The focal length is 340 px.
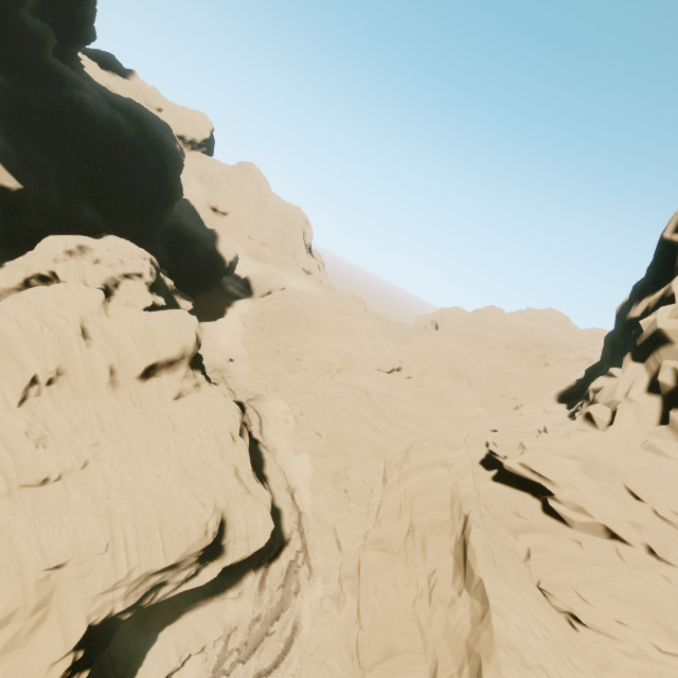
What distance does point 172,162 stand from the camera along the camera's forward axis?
5562cm

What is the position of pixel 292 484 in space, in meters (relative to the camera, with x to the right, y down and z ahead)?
(-4.61, 14.58, 33.94)

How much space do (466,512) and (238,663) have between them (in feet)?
62.2

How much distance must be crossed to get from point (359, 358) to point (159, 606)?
31130 mm

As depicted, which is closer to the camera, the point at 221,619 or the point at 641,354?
the point at 641,354

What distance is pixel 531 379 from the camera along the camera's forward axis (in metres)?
43.9

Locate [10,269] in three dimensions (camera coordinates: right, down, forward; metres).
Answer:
(-34.02, -7.18, 35.06)

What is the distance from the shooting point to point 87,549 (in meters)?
15.4

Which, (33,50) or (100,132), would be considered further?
(100,132)

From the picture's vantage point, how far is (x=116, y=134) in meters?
49.2

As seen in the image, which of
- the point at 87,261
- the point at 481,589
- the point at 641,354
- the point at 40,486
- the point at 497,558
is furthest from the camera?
the point at 87,261

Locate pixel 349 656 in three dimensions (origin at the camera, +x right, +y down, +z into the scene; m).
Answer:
(0.45, 14.18, 15.15)

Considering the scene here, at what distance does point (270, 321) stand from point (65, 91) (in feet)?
130

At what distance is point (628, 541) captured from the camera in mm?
11539

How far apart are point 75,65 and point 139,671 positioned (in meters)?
70.6

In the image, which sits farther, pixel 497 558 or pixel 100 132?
pixel 100 132

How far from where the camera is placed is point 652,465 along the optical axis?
1198cm

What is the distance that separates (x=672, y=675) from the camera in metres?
9.77

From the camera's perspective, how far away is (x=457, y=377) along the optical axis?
44.7 meters

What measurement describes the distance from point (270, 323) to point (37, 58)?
143 ft

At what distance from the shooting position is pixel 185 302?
56500 millimetres

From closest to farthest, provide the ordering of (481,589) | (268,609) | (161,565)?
(481,589)
(161,565)
(268,609)

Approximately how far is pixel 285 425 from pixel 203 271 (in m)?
39.6
